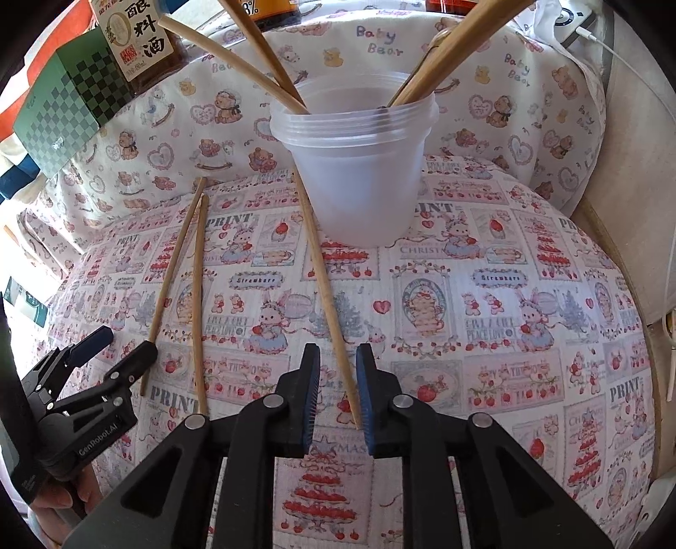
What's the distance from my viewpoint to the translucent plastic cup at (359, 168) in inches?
4.8
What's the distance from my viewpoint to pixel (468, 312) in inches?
5.8
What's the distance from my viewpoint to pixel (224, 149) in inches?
8.9
